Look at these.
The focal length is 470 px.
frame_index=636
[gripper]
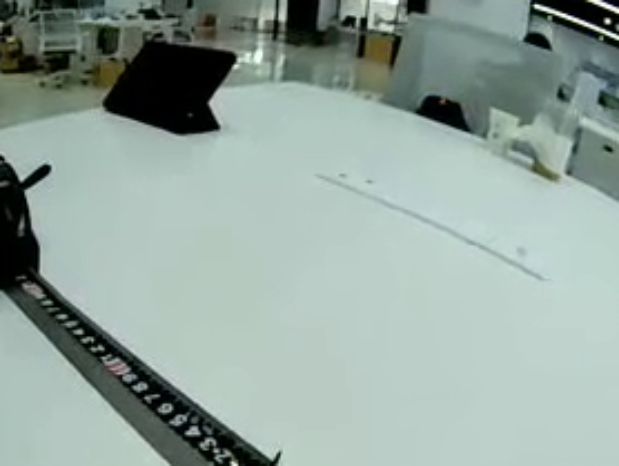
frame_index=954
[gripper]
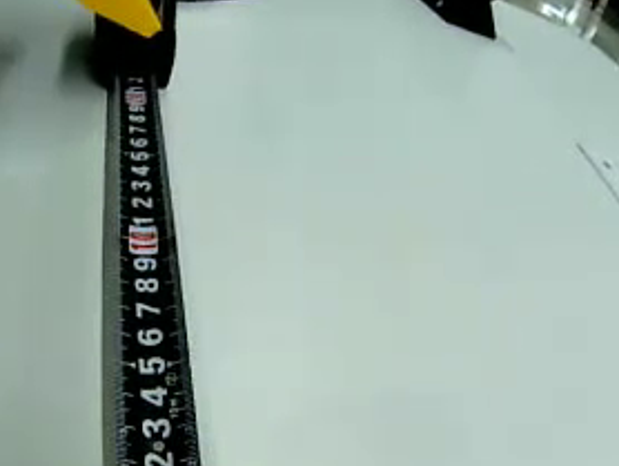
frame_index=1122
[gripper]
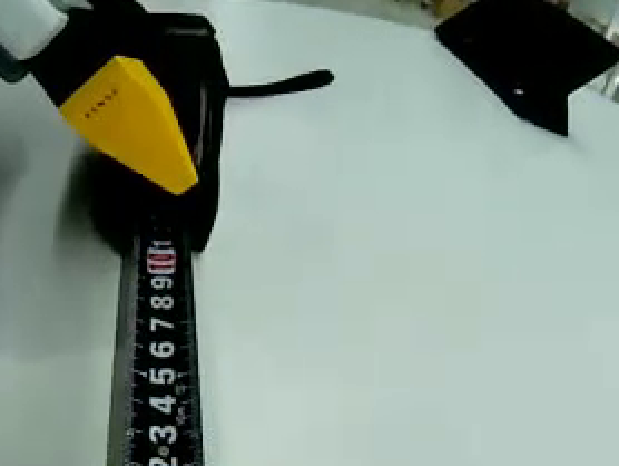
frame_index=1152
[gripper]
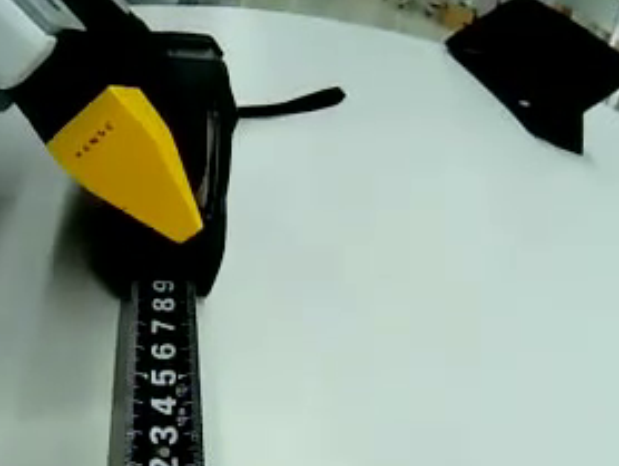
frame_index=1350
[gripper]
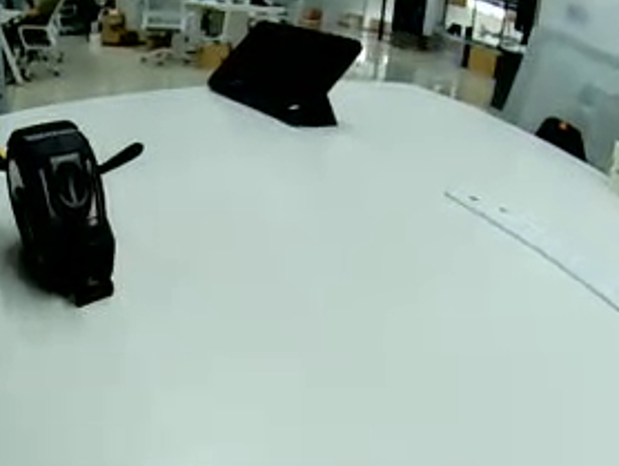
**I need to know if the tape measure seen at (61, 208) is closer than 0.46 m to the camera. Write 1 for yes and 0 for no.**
1

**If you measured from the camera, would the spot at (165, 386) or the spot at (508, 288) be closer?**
spot at (165, 386)

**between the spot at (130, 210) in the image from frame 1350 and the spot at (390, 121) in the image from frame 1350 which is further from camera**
spot at (390, 121) in the image from frame 1350

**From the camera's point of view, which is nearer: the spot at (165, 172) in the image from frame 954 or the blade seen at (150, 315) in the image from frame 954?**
blade seen at (150, 315) in the image from frame 954

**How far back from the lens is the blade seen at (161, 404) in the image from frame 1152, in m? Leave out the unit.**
0.123

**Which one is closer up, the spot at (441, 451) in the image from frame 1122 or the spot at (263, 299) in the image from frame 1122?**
spot at (441, 451) in the image from frame 1122

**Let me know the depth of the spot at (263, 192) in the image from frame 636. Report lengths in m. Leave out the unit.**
0.496

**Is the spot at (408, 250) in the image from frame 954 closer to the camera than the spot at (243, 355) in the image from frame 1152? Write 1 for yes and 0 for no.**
0

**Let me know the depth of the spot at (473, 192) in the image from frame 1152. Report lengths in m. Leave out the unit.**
0.299

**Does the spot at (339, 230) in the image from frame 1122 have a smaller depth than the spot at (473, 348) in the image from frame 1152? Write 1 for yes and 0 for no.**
0

